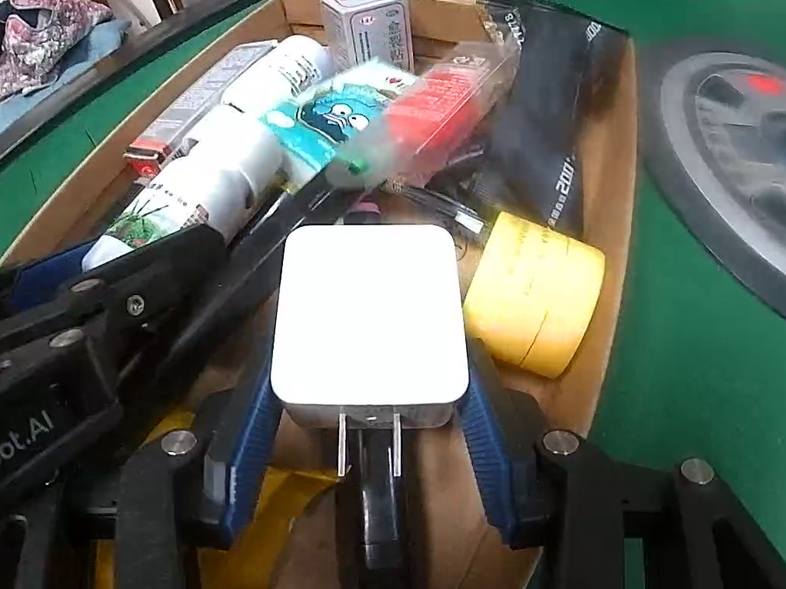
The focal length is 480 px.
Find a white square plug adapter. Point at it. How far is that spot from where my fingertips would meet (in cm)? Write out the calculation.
Where the fingertips would meet: pixel (371, 367), depth ≈ 12.9 cm
White square plug adapter: pixel (368, 322), depth ≈ 11.2 cm
Forward = object depth − fingertip depth = 11.2 − 12.9 = -1.7 cm
Right of the fingertips ≈ -0.1 cm
Down from the fingertips ≈ -1.6 cm
Total distance = √(forward² + right² + down²) = √((-1.7)² + (-0.1)² + (-1.6)²) = 2.3 cm
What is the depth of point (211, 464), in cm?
7.3
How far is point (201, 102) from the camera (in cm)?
20.6
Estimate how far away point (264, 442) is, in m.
0.091
